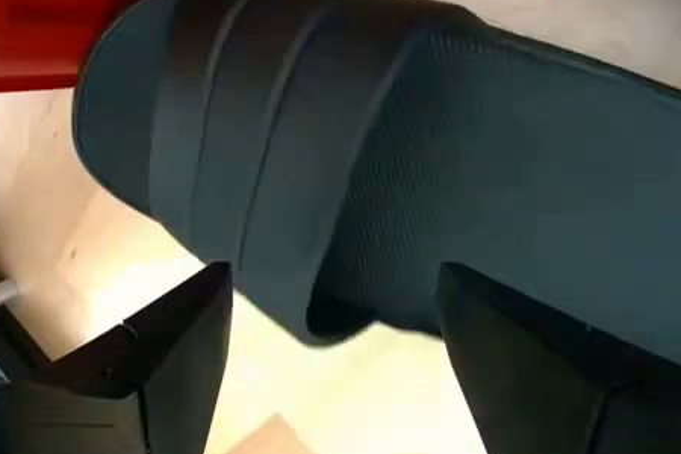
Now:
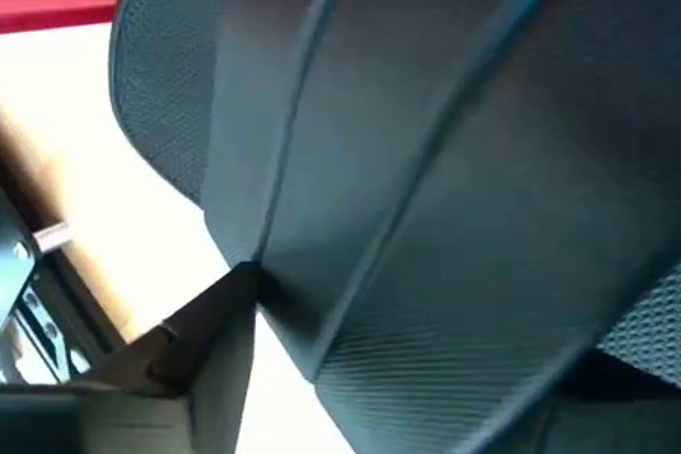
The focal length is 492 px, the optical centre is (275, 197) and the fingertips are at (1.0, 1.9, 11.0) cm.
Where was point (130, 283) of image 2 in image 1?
[83, 330]
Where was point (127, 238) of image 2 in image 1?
[76, 280]
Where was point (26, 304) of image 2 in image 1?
out of view
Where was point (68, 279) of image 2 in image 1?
[14, 333]
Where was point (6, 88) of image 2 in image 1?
out of view
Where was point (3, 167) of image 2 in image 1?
out of view
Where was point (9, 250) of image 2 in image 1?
out of view
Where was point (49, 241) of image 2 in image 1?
out of view
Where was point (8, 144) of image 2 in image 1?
out of view
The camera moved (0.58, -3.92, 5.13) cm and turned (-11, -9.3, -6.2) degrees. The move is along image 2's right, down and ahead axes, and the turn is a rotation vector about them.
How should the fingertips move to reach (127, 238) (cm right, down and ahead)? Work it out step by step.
Same point in image 1: (76, 280)
Lens distortion: small
With the camera's turn undone = (76, 280) rotated by (11, 9.3, 6.2) degrees = (163, 167)
Parallax in y = 167 − 238 = -71 px
Pixels from centre = 167 − 197 = -30 px
Depth = (focal length × move down − pixels from centre × move ahead) / parallax = (492 × (-3.92) − (-30) × 5.13) / (-71) = (-1928.64 − (-153.9)) / (-71) = -1774.74 / (-71) = 25.0 cm
Right of the camera = (x − centre x) × depth / focal length = (127 − 275) × 25.0 / 492 = -7.5 cm
Down from the camera = (y − centre y) × depth / focal length = (238 − 197) × 25.0 / 492 = 2.1 cm
Offset = (right, down, depth) − fingertips = (-7.5, 2.1, 25.0) − (1.0, 1.9, 11.0) = (-8.5, 0.2, 14.0) cm
Between the fingers? no
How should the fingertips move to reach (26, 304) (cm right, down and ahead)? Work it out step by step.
Same point in image 1: out of view, so can't triangulate
Estimated depth ≈ 30.2 cm
Right of the camera ≈ -15.4 cm
Down from the camera ≈ 6.7 cm
Offset = (right, down, depth) − fingertips = (-15.4, 6.7, 30.2) − (1.0, 1.9, 11.0) = (-16.4, 4.8, 19.2) cm
Between the fingers? no
